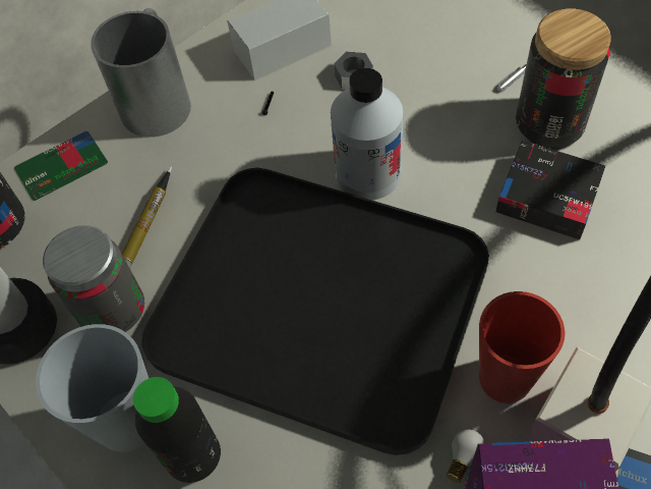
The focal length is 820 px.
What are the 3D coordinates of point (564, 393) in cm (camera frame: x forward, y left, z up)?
(63.1, -18.6, -11.7)

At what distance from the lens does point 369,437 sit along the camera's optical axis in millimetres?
705

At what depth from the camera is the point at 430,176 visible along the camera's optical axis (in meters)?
0.85

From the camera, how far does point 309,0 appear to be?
925 mm

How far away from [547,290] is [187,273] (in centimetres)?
34.8

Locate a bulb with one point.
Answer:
(463,453)

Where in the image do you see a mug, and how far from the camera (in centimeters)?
(146, 84), 83.0 centimeters

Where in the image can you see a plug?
(512, 78)

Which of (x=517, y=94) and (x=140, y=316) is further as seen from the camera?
(x=517, y=94)

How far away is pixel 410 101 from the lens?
90.3cm

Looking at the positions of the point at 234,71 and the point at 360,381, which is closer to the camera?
the point at 360,381

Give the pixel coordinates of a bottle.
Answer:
(175,430)

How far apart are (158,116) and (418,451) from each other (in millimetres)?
440

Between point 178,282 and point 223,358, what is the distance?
0.308 feet

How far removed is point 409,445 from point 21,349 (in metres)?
0.36

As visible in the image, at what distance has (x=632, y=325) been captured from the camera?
0.55 meters

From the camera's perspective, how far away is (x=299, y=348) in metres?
0.75

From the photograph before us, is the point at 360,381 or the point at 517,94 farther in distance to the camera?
the point at 517,94

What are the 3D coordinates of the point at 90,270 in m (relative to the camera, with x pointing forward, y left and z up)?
(0.691, 0.196, -0.022)

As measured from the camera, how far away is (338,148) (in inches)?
31.03

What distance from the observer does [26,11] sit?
0.97m
